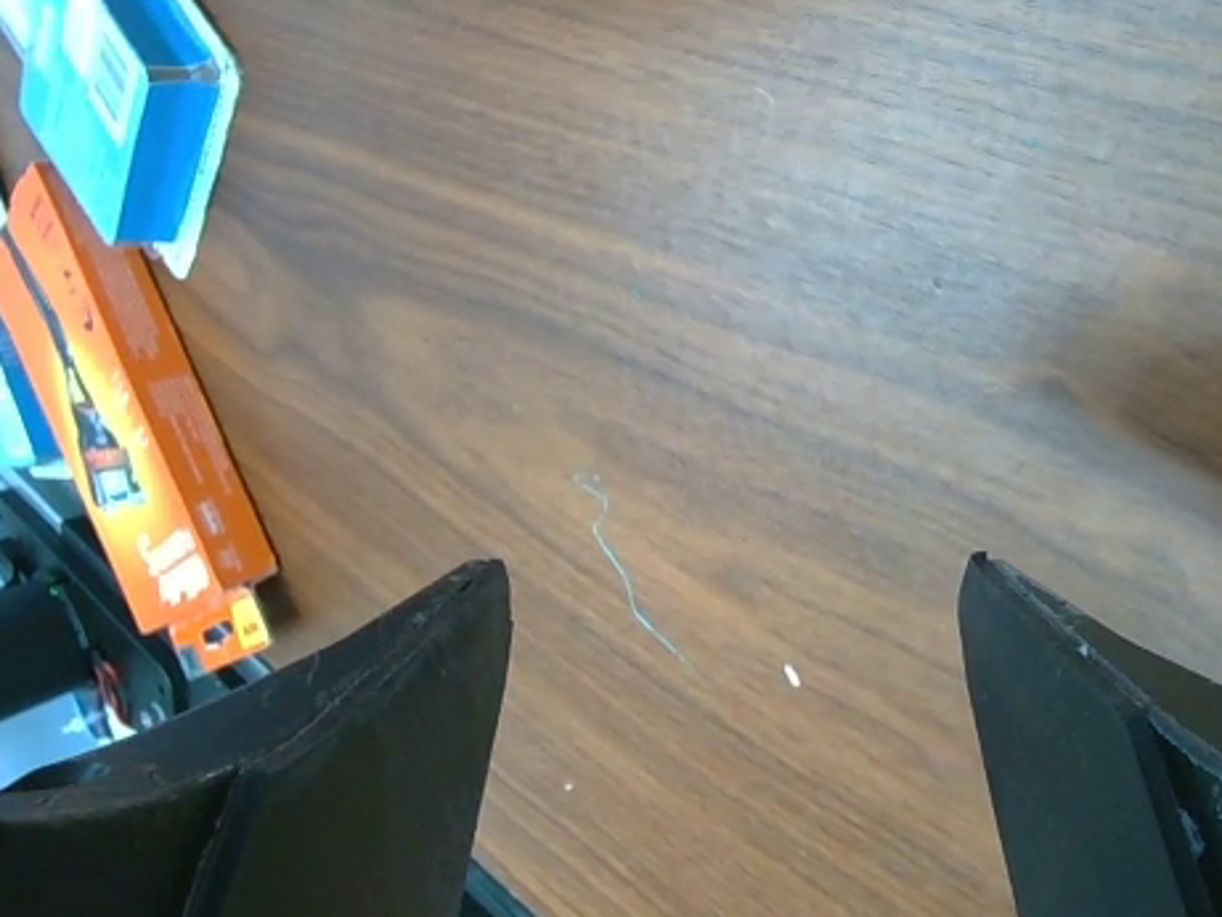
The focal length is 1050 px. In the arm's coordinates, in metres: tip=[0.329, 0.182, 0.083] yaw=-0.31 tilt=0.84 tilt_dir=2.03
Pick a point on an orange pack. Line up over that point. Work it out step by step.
Orange pack: at (80, 306)
Spot straight below the gripper: (966, 452)
Error right in the picture ≈ -0.358 m
Error up in the picture ≈ -0.004 m
Picture right, in the arm's axes = (cos(yaw), sin(yaw)) = (cos(-0.31), sin(-0.31)) = (0.952, -0.305)
Picture up, in the arm's axes = (-sin(yaw), cos(yaw)) = (0.305, 0.952)
Move = error right * picture right + error up * picture up = -0.358 * (0.952, -0.305) + (-0.004) * (0.305, 0.952) = (-0.342, 0.105) m
Goal = tip + move = (0.329, 0.182) + (-0.342, 0.105) = (-0.013, 0.287) m
Distance to move = sqrt((-0.342)^2 + 0.105^2) = 0.358 m
Lined up before the move (within 0.02 m)? 0.358 >= 0.02, so no
